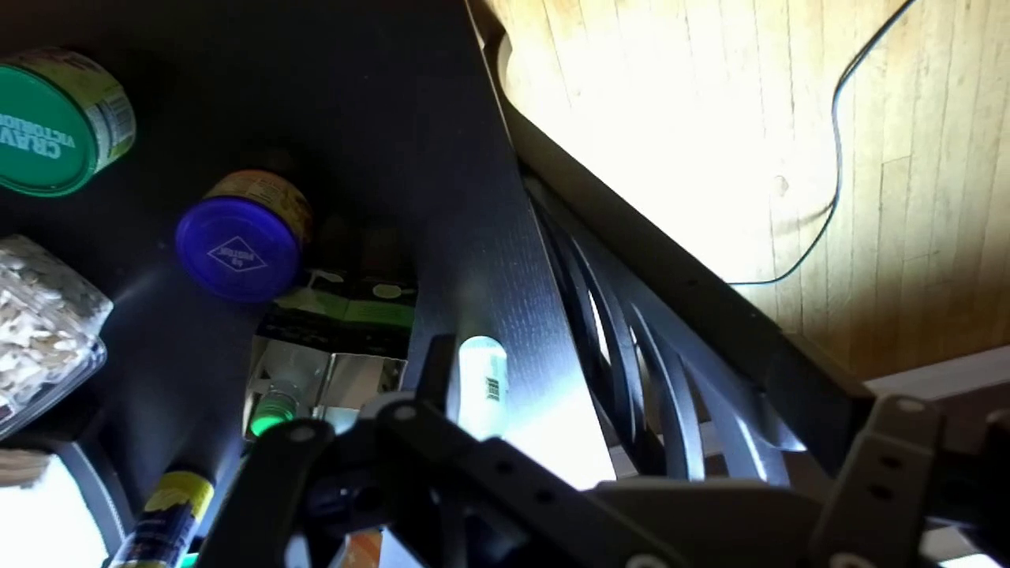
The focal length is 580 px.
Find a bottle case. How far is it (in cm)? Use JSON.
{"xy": [348, 315], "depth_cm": 46.1}
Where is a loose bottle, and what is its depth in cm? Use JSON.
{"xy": [483, 383], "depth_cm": 57.4}
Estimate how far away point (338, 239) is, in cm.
50.4
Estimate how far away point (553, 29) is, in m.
1.197
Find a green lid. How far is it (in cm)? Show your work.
Pixel: (43, 133)
Endpoints: (48, 81), (48, 196)
Size in pixels = 196 - 81 = 115 px
Physical size: about 8.0 cm
Depth = focal length * physical size / size in pixels = 580 * 8.0 / 115 = 40.3 cm
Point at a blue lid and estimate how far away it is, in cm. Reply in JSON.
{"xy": [239, 248], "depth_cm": 43.2}
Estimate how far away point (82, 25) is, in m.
0.407
